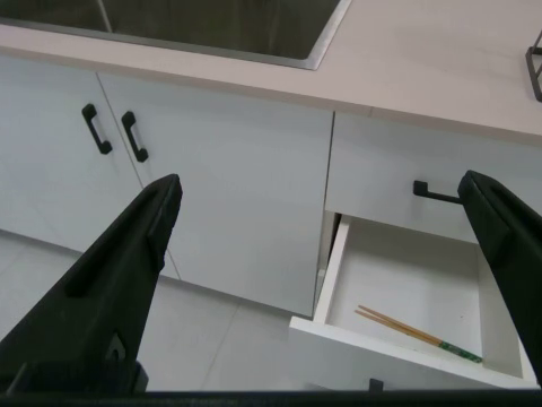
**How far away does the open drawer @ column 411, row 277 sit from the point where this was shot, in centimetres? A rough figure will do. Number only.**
75

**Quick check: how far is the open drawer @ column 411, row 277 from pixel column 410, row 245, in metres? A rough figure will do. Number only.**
0.08

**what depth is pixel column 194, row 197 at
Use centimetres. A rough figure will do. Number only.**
75

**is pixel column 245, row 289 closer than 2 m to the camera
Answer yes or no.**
yes

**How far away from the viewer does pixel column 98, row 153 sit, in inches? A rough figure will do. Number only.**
29

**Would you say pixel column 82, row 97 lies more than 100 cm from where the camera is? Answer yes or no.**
no

